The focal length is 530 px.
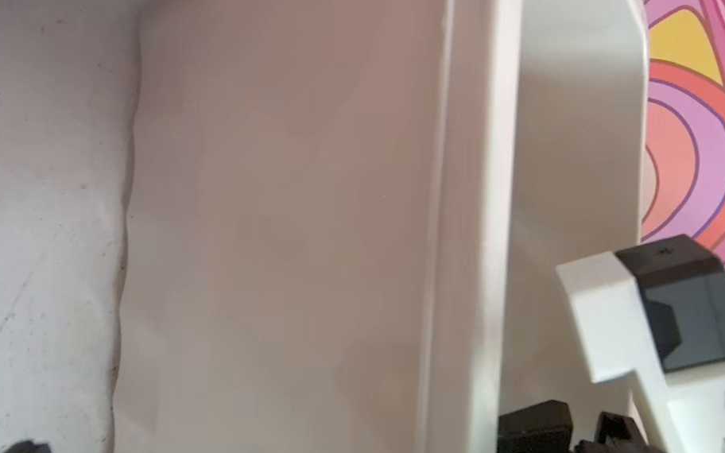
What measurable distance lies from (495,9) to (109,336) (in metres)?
0.166

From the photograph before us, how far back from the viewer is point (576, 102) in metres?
0.272

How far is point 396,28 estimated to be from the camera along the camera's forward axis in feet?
0.364

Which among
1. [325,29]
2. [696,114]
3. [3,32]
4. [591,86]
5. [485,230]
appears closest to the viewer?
[485,230]

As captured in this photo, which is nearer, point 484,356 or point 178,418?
point 484,356

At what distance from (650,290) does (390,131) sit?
10.5 centimetres

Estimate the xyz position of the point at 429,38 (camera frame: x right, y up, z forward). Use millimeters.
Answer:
(14, 36, 105)

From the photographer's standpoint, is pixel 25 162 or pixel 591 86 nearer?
pixel 25 162

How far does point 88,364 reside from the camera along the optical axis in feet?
0.613

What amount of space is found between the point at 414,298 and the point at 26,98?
0.436ft

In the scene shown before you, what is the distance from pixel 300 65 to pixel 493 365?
0.079 metres

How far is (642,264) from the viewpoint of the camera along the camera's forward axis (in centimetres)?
17.8

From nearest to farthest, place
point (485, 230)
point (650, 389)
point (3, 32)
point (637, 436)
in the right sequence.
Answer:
point (485, 230) → point (3, 32) → point (650, 389) → point (637, 436)

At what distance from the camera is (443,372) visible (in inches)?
4.19

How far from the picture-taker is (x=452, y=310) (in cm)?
10.3

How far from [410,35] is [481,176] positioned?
0.032m

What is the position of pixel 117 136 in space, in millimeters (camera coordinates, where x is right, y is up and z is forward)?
(-86, 30, 185)

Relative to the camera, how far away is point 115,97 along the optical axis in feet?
0.601

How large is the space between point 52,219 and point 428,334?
5.14 inches

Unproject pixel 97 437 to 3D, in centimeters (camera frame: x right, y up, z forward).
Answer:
(-9.2, -6.8, 19.3)

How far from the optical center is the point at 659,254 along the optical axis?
0.595 feet

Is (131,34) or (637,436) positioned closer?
(131,34)

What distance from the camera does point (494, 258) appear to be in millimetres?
101
